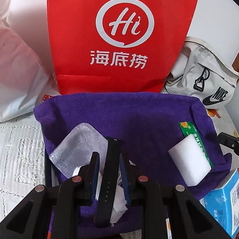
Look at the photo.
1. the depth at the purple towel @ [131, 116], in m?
0.227 m
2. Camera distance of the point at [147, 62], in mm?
194 mm
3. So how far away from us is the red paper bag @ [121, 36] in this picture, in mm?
151 mm
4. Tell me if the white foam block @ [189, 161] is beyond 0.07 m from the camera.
Yep
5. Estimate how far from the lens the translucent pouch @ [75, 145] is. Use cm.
15.5 cm
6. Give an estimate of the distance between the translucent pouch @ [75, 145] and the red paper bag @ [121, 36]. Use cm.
17.1 cm
